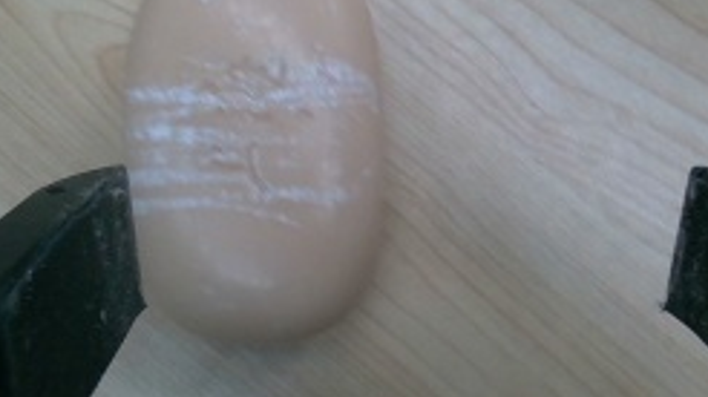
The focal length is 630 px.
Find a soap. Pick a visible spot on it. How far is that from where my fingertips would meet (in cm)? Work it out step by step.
Where the fingertips would meet: at (419, 226), depth ≈ 11.2 cm
Soap: at (254, 128), depth ≈ 12.9 cm
Ahead = object depth − fingertip depth = 12.9 − 11.2 = 1.7 cm
Right of the fingertips ≈ -3.2 cm
Down from the fingertips ≈ -1.9 cm
Straight-line distance = √(ahead² + right² + down²) = √(1.7² + (-3.2)² + (-1.9)²) = 4.1 cm
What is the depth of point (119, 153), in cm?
15.7
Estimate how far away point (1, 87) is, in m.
0.159
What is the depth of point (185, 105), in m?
0.130
